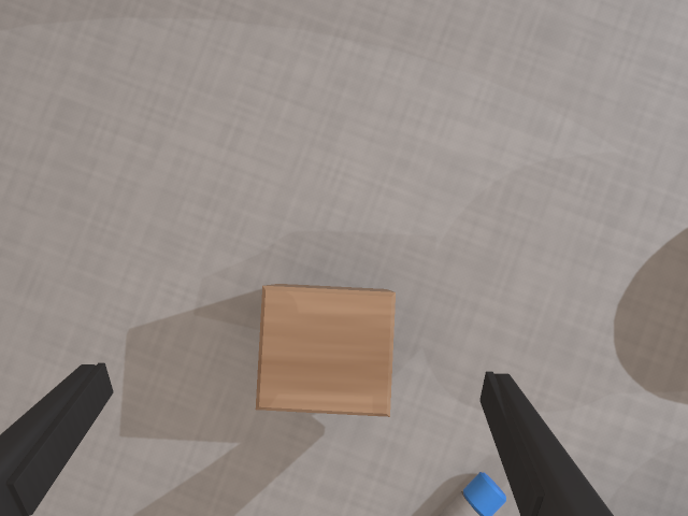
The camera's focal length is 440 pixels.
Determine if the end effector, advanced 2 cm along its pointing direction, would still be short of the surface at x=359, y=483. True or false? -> false
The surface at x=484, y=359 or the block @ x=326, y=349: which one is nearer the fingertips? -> block @ x=326, y=349
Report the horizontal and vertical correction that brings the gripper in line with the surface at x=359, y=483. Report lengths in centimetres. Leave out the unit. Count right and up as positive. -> (+2.0, -5.7)
